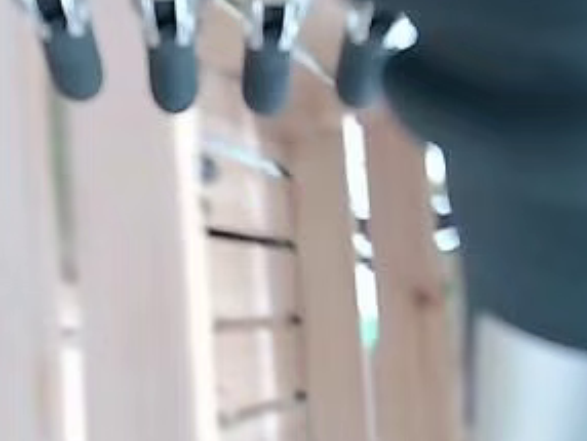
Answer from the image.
Query: Of the surface at (522, 327) and the surface at (5, 21), is the latter farther from the camera?
(1) Yes (2) No
Result: (1)
Query: Please tell me the depth of the surface at (450, 429) as seen from the camera.
(1) 56.5 centimeters (2) 113.9 centimeters
Result: (1)
Query: Tell me if the surface at (239, 173) is nearer to the camera than 94 centimeters.
(1) Yes (2) No
Result: (1)
